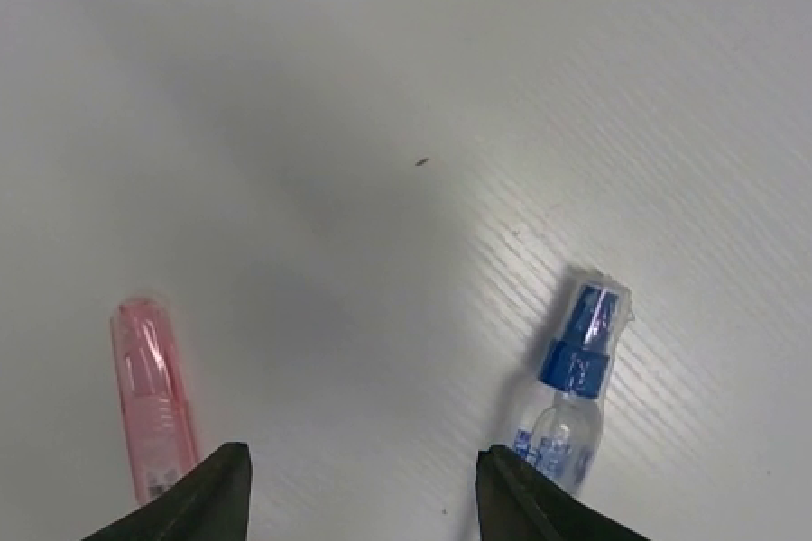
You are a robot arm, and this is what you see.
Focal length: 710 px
Measured only along the gripper's pointing direction, how far away from the fingertips is the pink marker at <150, 394>?
Answer: about 9 centimetres
In this image, is the blue cap at <574, 366> less than 18 centimetres from the tips of the fingers? True or false?
Answer: true
For this frame, decide whether the end effector is aligned with the pink marker at <150, 394> to within 5 centimetres. True or false?
Answer: false
